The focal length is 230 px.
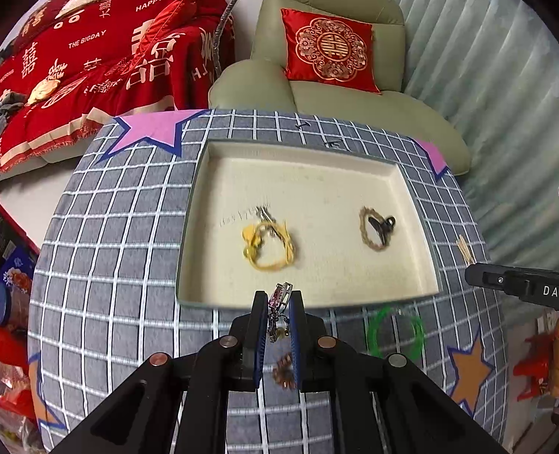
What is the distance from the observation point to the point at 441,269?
0.273m

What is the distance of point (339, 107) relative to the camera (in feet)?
2.184

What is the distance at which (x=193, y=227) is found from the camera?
9.02 inches

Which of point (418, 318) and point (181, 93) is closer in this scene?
point (418, 318)

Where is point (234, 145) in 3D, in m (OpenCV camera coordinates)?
(-0.060, -0.110, 0.287)

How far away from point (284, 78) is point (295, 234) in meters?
0.727

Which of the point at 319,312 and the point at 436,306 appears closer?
the point at 319,312

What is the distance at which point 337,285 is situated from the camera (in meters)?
0.235

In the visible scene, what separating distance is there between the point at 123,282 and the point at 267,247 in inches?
6.53

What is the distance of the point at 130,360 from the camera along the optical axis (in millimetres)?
159

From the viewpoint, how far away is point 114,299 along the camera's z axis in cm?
18.7

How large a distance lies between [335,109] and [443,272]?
58.6 centimetres

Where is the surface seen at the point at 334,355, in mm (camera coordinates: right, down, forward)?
(19, 45, 69)

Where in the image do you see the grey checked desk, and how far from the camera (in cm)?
(129, 245), 22.0 cm

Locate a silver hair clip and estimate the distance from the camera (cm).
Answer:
(280,301), 12.1 cm

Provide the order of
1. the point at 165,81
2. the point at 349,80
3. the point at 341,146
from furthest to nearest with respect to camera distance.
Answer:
1. the point at 349,80
2. the point at 165,81
3. the point at 341,146

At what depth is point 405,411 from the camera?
0.040 m

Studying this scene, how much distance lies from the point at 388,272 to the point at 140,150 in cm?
39.7

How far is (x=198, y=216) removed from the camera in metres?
0.245
